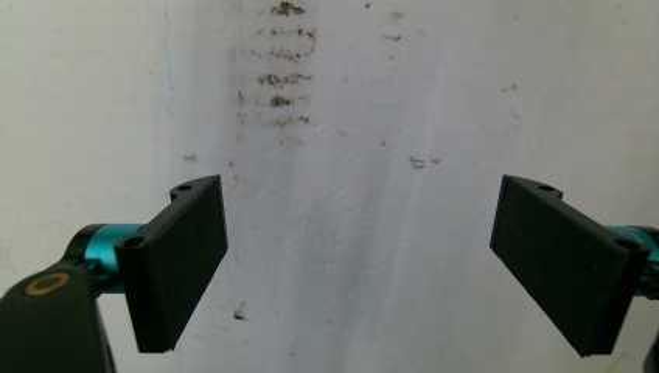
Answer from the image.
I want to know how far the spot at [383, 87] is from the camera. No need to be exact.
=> About 174 millimeters.
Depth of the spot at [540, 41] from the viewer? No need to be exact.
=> About 164 millimeters.
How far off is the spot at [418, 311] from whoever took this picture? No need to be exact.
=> About 204 millimeters.
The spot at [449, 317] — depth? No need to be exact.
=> About 204 millimeters.
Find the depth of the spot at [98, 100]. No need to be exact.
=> About 185 millimeters.
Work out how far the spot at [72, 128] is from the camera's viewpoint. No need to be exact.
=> About 190 millimeters.
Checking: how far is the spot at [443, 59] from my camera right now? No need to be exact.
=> About 169 millimeters.
